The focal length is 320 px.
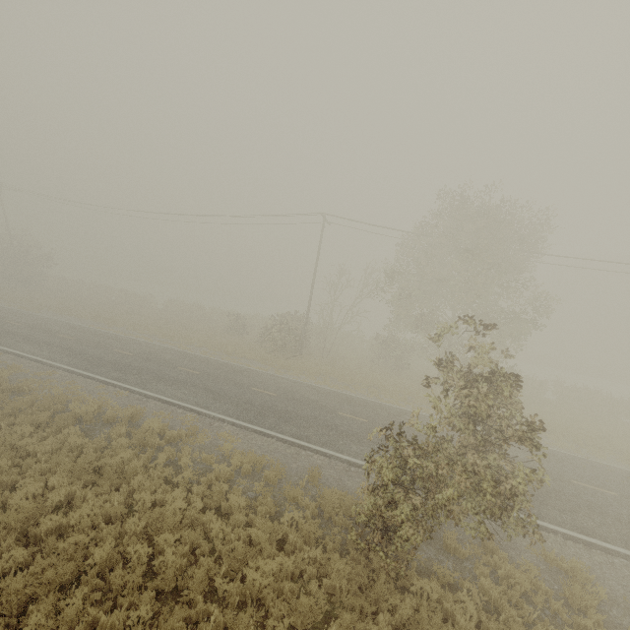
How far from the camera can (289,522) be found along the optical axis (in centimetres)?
841

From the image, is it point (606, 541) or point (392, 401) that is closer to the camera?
point (606, 541)

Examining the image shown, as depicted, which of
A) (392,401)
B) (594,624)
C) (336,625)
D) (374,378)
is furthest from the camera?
(374,378)

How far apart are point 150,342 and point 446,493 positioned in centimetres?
2315

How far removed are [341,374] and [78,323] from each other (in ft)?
73.7

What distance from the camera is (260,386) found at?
17938 millimetres

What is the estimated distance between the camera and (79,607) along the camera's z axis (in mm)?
5621

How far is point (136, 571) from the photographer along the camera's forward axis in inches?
245

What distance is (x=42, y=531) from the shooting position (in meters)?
7.09

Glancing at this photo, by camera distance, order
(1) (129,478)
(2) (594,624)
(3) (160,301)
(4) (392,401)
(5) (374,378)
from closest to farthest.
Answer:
(2) (594,624) < (1) (129,478) < (4) (392,401) < (5) (374,378) < (3) (160,301)

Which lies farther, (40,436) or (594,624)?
(40,436)

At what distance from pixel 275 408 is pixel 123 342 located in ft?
45.6

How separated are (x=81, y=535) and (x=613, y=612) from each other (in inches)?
488

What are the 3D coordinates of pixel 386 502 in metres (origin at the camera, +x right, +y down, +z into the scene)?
(1.51, 3.96, 6.66)

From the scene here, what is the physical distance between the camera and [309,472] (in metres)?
10.7

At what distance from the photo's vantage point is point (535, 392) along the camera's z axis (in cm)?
2606

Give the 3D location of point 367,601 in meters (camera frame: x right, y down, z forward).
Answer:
(1.17, 6.40, 7.02)

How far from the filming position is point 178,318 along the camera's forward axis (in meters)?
34.9

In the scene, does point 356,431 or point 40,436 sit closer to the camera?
point 40,436

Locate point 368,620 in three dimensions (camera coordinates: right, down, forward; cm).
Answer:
(108, 614, 632)

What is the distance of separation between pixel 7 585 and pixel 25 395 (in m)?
9.64
